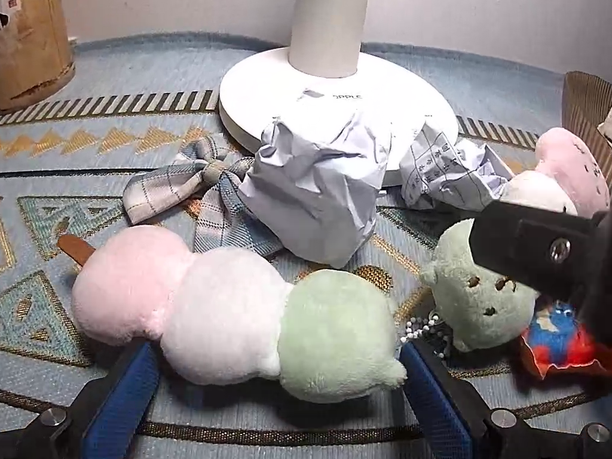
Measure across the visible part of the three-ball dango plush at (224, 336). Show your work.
True size ≈ 4.6 cm
Opposite edges: (213, 384), (246, 250)
Apparent size = √((246 − 213)² + (384 − 250)²) = 138 px
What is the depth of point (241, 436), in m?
0.11
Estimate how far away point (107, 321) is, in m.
0.11
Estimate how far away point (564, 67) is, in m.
0.26
